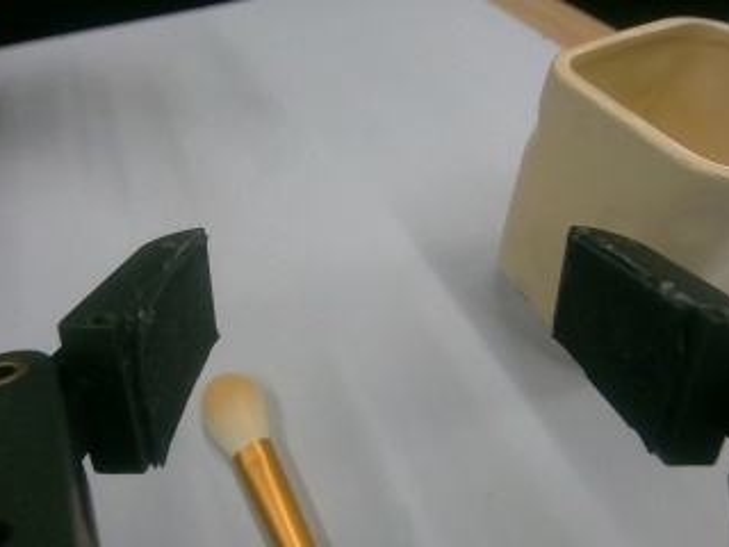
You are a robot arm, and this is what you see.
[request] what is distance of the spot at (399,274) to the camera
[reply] Depth: 258 mm.
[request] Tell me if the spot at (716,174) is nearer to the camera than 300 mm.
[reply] yes
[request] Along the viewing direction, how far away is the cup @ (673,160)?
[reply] It's roughly 143 mm from the lens.
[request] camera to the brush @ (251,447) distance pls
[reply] Depth: 186 mm.
